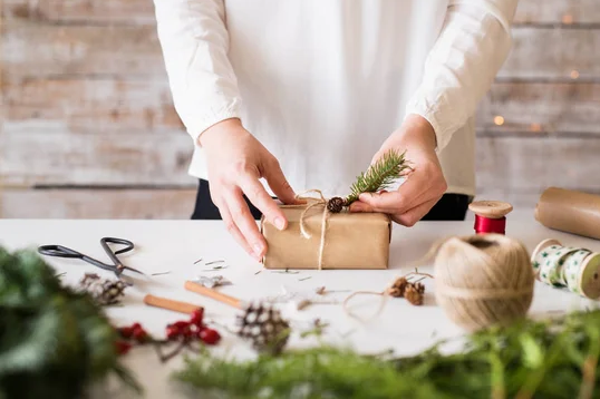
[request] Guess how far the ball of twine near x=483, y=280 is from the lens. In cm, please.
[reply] Depth: 100.1 centimeters.
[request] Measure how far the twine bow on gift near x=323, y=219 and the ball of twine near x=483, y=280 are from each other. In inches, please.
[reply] Around 10.2 inches.
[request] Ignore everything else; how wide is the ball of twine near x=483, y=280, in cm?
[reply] Around 9.8 centimeters across.
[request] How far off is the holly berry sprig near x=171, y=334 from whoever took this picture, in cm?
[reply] Roughly 100.6 centimeters.
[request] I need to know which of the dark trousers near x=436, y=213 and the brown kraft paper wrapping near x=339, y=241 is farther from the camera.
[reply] The dark trousers lies farther out.
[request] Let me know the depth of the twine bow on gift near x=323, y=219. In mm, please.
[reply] It's about 1201 millimeters away.
